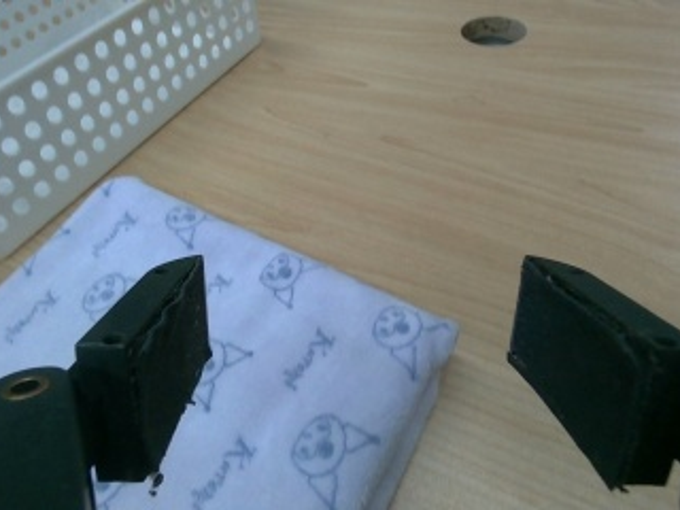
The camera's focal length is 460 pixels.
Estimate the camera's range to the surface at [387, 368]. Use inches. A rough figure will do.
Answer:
about 6 in
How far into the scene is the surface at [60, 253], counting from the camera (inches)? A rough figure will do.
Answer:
about 8 in
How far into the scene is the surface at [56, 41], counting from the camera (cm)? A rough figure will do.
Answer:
about 42 cm
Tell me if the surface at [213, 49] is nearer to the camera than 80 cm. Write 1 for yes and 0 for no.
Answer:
1
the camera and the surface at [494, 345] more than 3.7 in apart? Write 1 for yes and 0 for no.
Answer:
1
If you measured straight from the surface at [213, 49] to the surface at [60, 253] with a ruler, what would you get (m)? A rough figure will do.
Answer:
about 0.20 m
